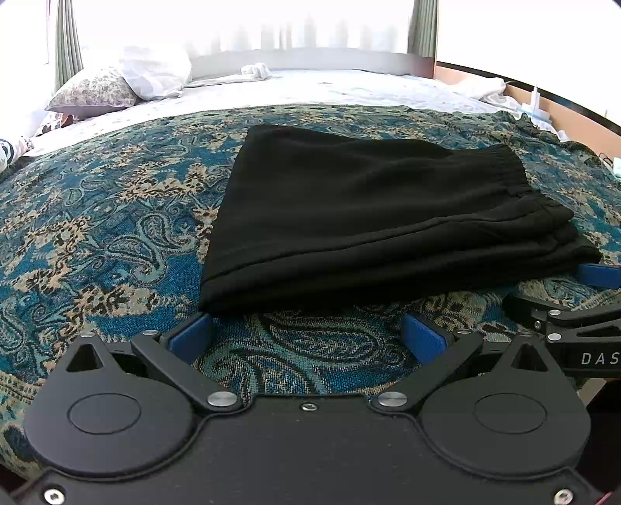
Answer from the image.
**Question:** Would you say pixel column 507, row 147 lies more than 20 cm from where the camera is? Return a boolean.
**Answer:** True

**Question:** Please verify whether the lens is less than 40 cm from pixel column 160, row 226. Return a boolean.
**Answer:** True

**Question:** From this vantage point, how far off is pixel column 207, row 76? Roughly is fine.
**Answer:** Around 131 cm

